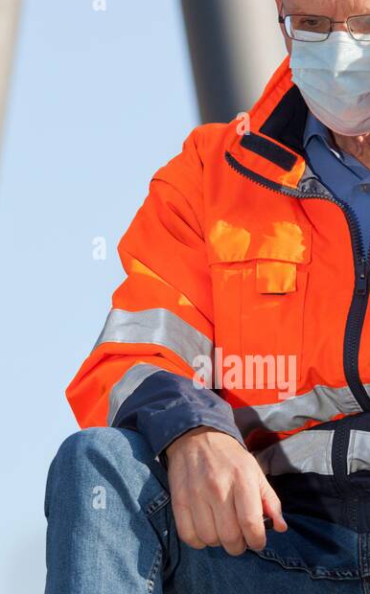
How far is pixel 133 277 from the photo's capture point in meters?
5.07

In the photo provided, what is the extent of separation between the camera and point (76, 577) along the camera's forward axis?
397 centimetres

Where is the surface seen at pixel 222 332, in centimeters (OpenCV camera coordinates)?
(6, 6, 501)

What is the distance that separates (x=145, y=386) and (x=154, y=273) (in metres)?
0.48

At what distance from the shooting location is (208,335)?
506cm

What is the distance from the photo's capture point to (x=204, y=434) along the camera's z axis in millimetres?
4363

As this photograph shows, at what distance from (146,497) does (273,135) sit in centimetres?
126

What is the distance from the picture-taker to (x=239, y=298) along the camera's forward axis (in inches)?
197

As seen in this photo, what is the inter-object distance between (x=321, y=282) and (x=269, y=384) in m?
0.20

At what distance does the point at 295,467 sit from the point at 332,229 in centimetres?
45

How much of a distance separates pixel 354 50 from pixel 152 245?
0.46 metres

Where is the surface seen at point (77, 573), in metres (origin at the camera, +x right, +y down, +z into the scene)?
(-0.14, 0.35, 3.97)

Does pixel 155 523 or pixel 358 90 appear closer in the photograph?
pixel 155 523

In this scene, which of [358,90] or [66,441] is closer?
[66,441]

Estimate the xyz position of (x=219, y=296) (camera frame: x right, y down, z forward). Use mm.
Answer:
(54, -1, 5031)

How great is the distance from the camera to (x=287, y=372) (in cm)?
493

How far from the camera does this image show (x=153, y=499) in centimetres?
428

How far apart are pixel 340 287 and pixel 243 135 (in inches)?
19.8

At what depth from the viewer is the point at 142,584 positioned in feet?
13.3

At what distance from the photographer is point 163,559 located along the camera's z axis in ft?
14.1
